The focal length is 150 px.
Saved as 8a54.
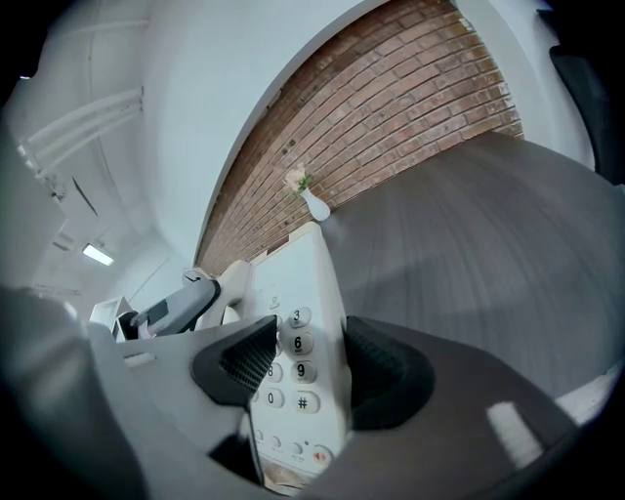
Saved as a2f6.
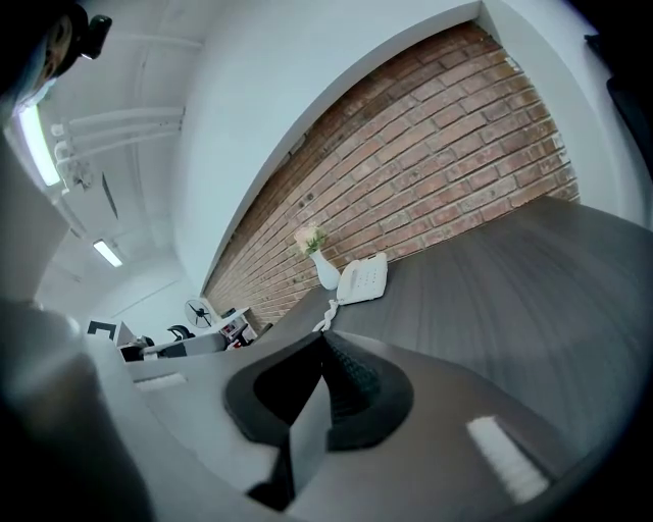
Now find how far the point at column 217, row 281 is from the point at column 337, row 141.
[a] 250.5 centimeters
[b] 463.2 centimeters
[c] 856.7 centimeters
[a]
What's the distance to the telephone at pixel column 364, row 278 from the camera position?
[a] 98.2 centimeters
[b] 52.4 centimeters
[b]
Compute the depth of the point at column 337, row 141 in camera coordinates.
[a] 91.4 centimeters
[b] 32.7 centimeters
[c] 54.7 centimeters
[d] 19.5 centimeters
[c]
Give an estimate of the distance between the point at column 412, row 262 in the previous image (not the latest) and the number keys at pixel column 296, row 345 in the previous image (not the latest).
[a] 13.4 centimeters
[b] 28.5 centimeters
[b]
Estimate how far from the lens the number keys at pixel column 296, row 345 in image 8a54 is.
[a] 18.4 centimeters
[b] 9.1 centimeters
[b]
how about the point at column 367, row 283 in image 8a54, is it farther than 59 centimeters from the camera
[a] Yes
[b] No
[b]
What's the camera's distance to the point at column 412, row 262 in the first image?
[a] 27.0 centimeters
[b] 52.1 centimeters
[a]
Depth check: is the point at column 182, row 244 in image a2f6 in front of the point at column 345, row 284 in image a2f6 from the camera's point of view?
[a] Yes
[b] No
[b]
